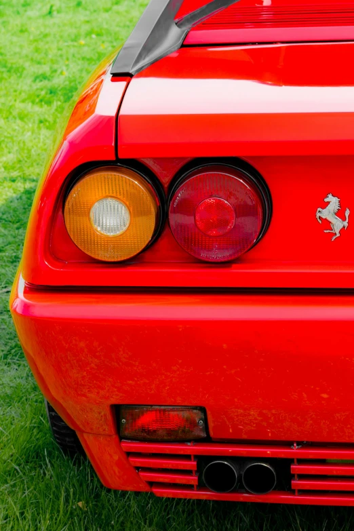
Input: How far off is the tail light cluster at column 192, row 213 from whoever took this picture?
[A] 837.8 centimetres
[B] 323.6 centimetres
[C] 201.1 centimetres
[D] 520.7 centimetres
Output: [C]
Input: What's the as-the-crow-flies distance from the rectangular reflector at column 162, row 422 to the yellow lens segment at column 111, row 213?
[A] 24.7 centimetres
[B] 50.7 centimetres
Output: [B]
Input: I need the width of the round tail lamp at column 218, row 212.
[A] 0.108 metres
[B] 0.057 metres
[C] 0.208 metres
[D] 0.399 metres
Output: [C]
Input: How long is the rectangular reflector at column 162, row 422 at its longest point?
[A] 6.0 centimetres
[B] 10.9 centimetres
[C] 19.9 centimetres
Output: [C]
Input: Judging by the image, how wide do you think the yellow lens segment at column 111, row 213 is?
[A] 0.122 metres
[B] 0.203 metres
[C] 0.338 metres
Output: [B]
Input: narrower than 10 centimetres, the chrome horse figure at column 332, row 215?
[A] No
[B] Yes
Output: [B]
